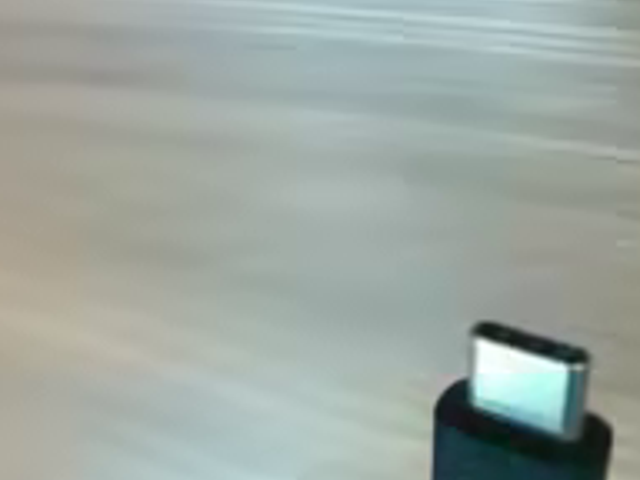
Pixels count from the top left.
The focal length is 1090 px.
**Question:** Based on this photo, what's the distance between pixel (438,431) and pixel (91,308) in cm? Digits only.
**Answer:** 20.4

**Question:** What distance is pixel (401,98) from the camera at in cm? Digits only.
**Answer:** 21.4

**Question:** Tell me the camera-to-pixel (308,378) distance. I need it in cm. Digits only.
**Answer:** 24.1

